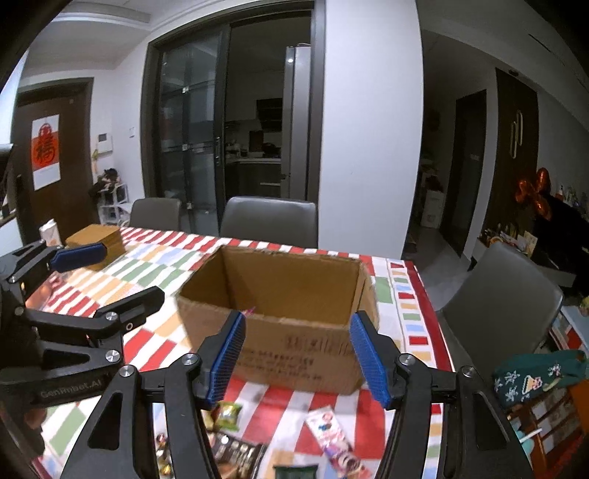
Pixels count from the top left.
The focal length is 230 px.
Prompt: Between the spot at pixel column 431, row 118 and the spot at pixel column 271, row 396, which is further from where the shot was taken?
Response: The spot at pixel column 431, row 118 is deeper.

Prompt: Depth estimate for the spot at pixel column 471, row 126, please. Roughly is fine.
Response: The camera is 191 centimeters from the spot at pixel column 471, row 126.

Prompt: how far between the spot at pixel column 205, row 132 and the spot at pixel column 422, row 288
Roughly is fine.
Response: roughly 172 centimeters

